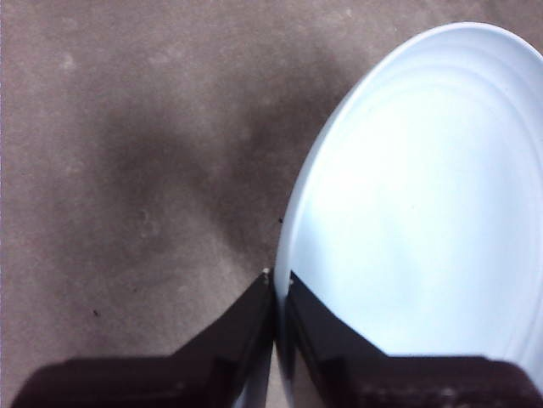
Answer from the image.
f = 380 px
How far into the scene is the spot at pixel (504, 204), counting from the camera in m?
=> 0.209 m.
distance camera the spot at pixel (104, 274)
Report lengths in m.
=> 0.277 m.
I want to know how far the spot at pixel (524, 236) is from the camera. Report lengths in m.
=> 0.218 m.
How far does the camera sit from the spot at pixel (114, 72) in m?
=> 0.321 m.
